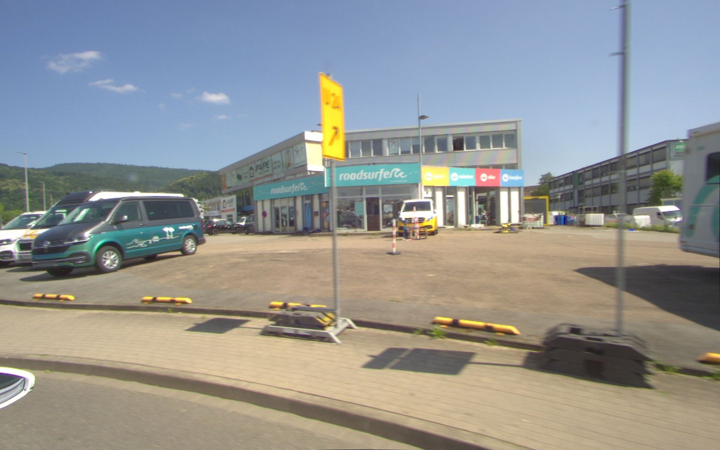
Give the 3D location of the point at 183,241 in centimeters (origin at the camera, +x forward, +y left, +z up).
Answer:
(1218, 584, -31)

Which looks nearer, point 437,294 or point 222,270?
point 437,294

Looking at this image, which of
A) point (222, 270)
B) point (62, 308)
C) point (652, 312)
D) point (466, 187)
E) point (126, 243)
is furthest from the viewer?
point (466, 187)

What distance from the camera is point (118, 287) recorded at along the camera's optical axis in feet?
25.3

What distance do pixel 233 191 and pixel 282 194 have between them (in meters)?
34.4

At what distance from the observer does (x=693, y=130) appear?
6844mm

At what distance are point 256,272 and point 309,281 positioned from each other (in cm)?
161

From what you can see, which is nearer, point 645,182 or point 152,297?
point 152,297

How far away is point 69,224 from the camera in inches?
378

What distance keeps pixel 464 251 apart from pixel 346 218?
18150 mm

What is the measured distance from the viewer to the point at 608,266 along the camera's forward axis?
8.13 m

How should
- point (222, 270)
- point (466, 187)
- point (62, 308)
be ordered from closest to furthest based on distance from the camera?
point (62, 308), point (222, 270), point (466, 187)

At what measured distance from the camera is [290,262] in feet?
30.3

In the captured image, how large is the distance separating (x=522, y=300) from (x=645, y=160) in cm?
6380

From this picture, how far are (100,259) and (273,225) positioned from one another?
891 inches

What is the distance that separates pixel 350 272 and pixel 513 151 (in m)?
37.2

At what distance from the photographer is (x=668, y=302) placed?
5.28 meters

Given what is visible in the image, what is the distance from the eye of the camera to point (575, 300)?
5536 mm

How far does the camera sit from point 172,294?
268 inches

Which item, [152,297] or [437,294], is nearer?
[437,294]

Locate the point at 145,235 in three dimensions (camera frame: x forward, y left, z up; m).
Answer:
(10.59, 6.18, -0.11)

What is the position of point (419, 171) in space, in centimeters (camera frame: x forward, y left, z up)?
(2444, -388, 387)

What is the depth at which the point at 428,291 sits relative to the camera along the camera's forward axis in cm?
634
